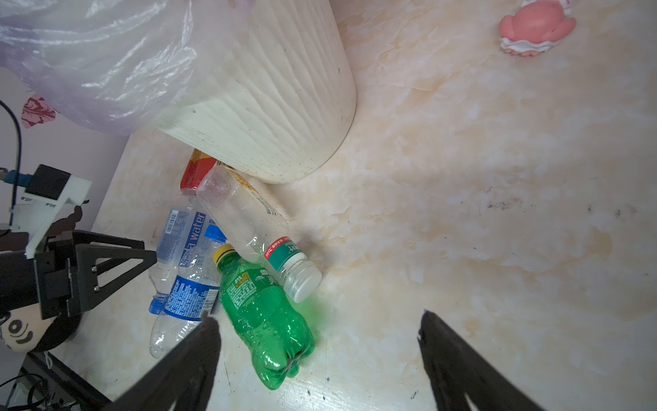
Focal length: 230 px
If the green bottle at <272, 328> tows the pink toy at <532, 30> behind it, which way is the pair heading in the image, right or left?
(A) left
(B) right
A
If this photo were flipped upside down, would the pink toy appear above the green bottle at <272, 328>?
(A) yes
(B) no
B
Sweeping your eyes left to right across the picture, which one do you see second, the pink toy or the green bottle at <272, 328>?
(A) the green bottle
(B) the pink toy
B
